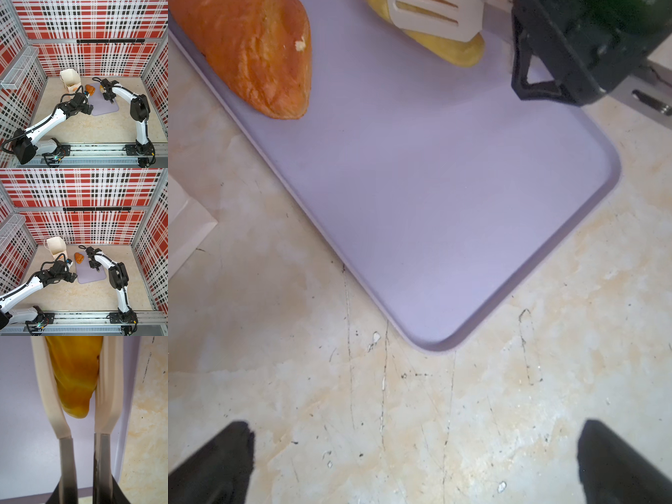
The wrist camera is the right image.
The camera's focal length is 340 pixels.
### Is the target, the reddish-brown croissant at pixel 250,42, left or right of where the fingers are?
left

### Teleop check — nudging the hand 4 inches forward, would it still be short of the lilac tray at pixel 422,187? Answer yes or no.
Yes.

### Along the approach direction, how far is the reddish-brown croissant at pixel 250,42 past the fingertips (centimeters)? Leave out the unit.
23.6

